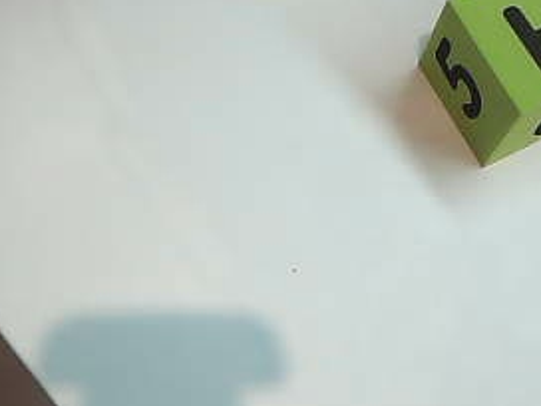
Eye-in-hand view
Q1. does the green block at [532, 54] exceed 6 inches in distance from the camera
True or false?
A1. true

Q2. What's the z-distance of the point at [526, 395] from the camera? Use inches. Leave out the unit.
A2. 13.7

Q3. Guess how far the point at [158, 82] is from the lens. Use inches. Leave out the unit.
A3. 15.0

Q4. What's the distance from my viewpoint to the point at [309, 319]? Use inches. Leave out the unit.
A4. 13.8

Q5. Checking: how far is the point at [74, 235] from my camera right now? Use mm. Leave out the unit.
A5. 357

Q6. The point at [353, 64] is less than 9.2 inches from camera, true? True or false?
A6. false

